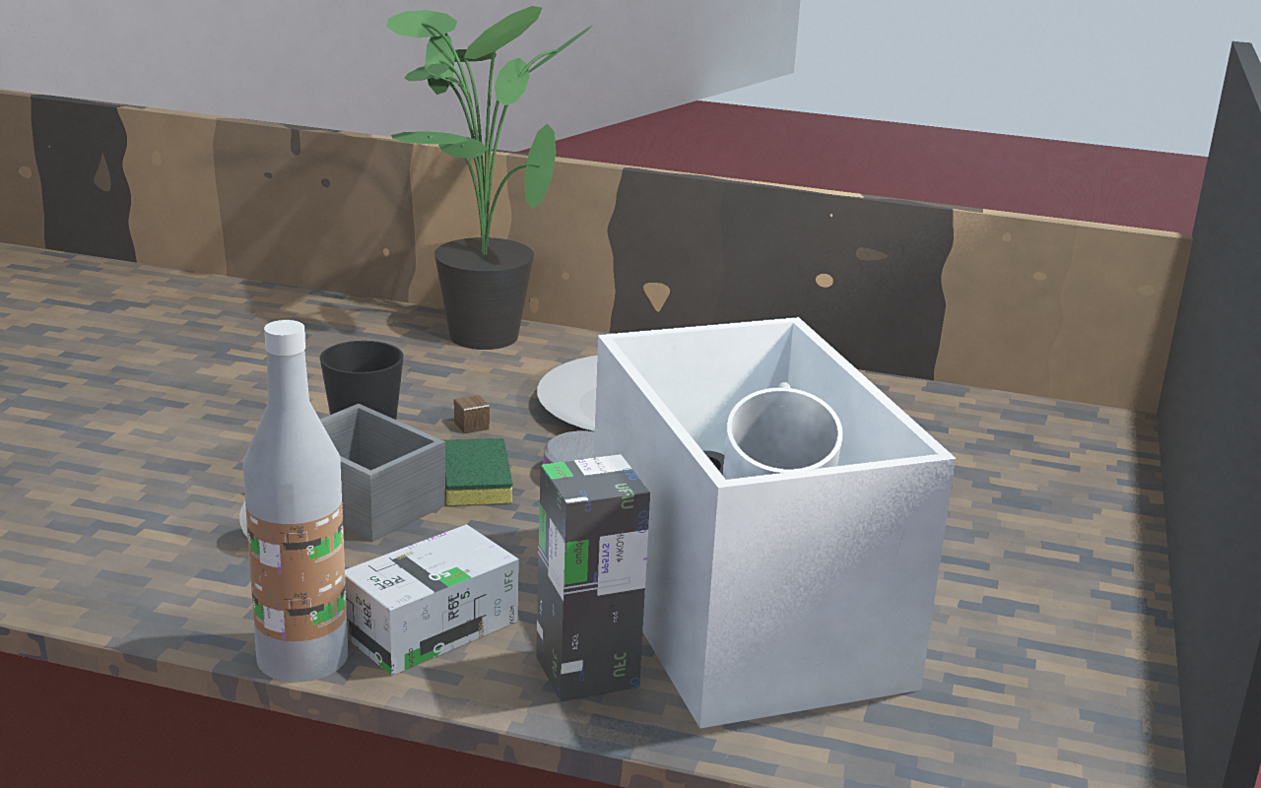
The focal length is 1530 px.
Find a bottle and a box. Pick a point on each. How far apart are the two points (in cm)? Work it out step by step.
Bottle: pixel (295, 524), depth ≈ 120.1 cm
Box: pixel (591, 575), depth ≈ 121.1 cm
Offset in the image plane ≈ 23.6 cm
Depth offset = 121.1 − 120.1 = 1.0 cm
Total distance = √(offset in the image plane² + depth offset²) = √(23.6² + 1.0²) = 23.6 cm
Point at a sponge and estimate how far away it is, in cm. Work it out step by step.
Position in the image: (477, 472)
Opposite edges: (445, 473), (509, 470)
Size in the image = √((509 − 445)² + (473 − 470)²) = 64 px
Real size ≈ 6.5 cm
Depth = focal length × real size / size in the image = 1530 × 6.5 / 64 = 155.4 cm
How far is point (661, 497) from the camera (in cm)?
126.6
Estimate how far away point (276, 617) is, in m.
1.238
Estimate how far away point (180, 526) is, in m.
1.483
